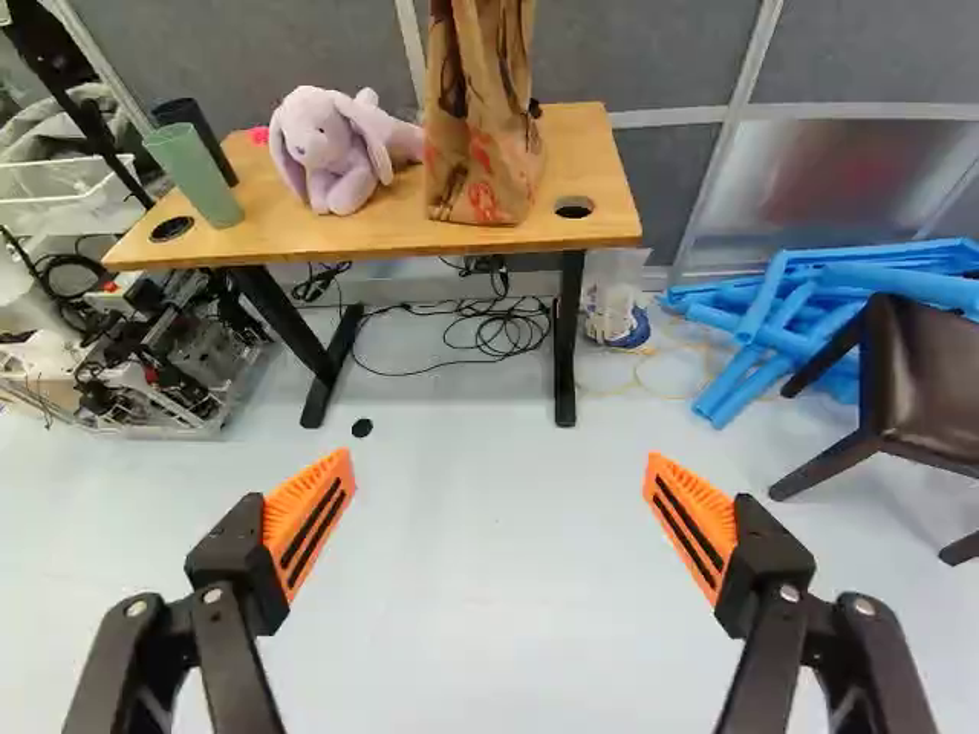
[request] For a robot that picked up the lilac plush rabbit at pixel (334, 149), which way would it carry it to reach the brown paper bag at pixel (482, 113), left or right in the frame?
[reply] Right
[request] With fingers that open to 10cm, is the lilac plush rabbit at pixel (334, 149) narrow enough for the gripper to close around it?
[reply] No
